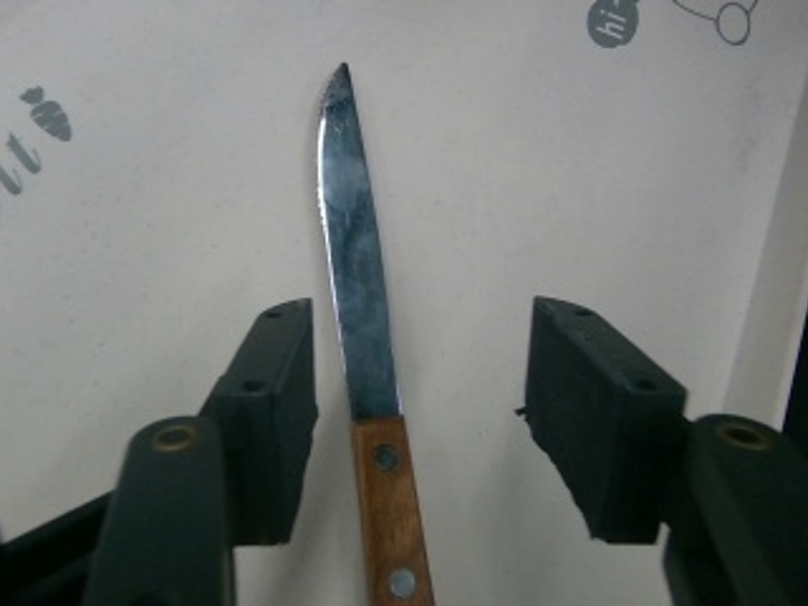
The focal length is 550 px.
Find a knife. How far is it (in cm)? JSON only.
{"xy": [392, 526], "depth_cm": 11.4}
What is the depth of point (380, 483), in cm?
11.8
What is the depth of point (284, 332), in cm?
9.2
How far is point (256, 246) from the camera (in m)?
0.155
